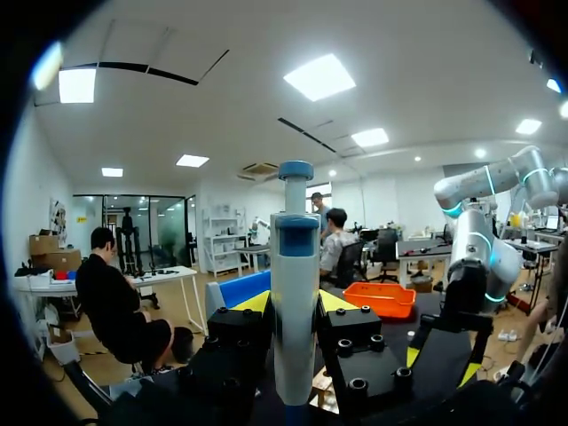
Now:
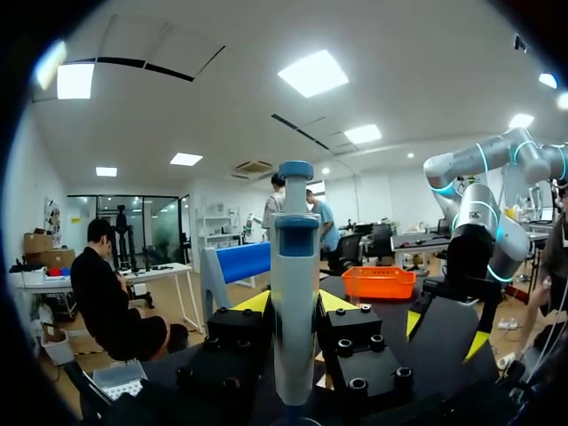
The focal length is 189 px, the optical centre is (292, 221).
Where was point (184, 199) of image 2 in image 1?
[190, 199]
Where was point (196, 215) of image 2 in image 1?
[202, 215]
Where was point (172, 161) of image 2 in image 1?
[178, 163]
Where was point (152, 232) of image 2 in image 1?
[158, 232]
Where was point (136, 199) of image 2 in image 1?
[142, 198]
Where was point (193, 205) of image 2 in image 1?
[199, 205]
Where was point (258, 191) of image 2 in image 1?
[264, 192]
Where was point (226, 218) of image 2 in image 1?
[233, 219]
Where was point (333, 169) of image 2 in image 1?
[339, 172]
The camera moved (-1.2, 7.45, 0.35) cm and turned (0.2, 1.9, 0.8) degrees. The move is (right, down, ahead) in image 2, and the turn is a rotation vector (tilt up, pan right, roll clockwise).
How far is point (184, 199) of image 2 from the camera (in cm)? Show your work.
Same point in image 1: (190, 199)
Lens distortion: too large to triangulate
Estimated depth ≈ 530.2 cm
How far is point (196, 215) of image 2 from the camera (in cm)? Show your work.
Same point in image 1: (202, 215)
Lens distortion: too large to triangulate
Estimated depth ≈ 455.4 cm
